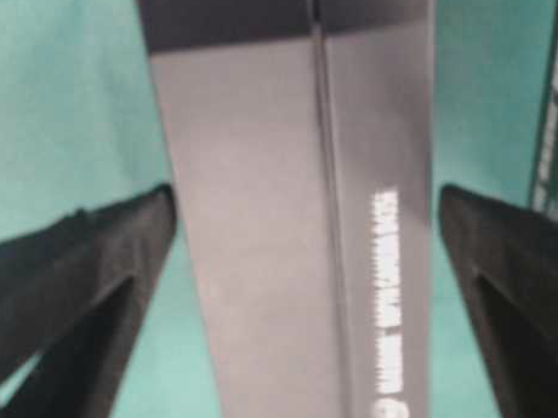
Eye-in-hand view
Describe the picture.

A grey and black box-like object with white lettering along one side lies on a teal surface between two dark gripper fingers, with part of another dark item at the right edge.

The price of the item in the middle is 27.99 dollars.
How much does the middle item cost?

27.99 dollars

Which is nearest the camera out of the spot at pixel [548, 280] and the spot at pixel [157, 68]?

spot at pixel [548, 280]

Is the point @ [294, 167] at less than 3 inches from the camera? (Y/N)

N.

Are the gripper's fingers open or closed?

Open

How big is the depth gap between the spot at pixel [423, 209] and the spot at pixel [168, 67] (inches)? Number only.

0.9

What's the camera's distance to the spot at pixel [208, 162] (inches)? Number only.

6.1

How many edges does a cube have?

A cube has twelve edges.

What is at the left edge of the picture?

A dark gripper finger

